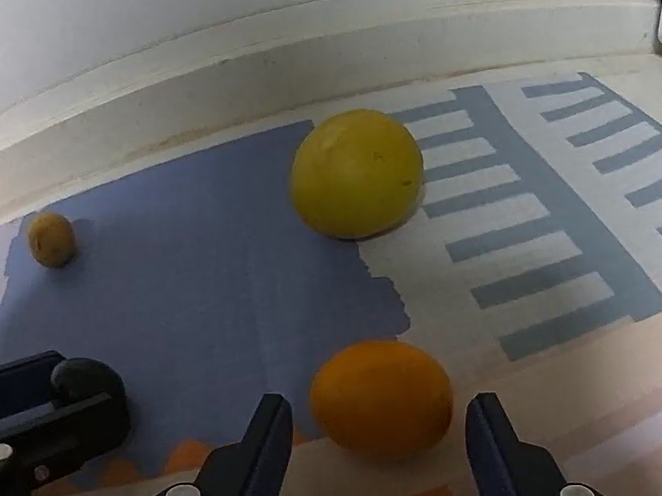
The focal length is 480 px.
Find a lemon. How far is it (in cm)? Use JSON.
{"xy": [356, 175], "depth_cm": 16.3}
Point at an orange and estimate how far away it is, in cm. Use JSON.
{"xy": [381, 399], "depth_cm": 11.3}
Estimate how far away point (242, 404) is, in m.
0.15
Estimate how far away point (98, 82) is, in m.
0.23
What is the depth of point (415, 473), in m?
0.12
